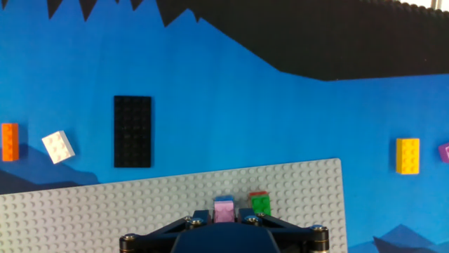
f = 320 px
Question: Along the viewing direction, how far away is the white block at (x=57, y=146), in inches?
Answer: 11.1 in

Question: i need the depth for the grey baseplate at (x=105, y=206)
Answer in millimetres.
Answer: 290 mm

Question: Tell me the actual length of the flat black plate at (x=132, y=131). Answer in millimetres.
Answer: 65 mm

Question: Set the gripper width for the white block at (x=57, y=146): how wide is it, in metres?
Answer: 0.020 m

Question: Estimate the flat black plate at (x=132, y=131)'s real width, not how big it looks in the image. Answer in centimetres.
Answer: 3.3 cm

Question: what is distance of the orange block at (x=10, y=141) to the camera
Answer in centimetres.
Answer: 28.0 cm

